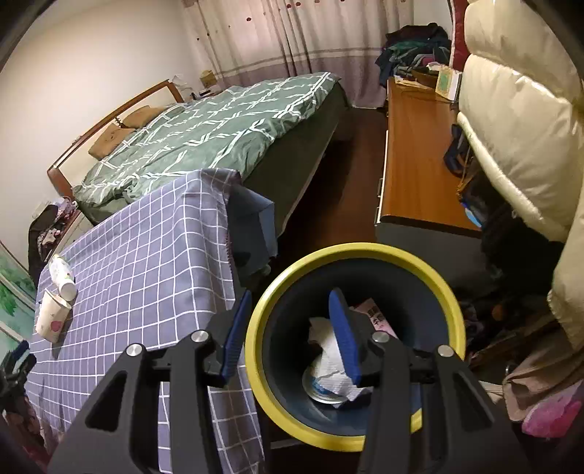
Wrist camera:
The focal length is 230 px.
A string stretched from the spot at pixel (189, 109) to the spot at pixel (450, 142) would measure 225cm.
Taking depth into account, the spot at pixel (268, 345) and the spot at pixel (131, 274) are 22cm apart.
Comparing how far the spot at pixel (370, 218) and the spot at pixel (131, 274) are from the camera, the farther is the spot at pixel (370, 218).
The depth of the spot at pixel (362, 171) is 154cm.
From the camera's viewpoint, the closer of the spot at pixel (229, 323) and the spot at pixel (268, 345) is the spot at pixel (229, 323).
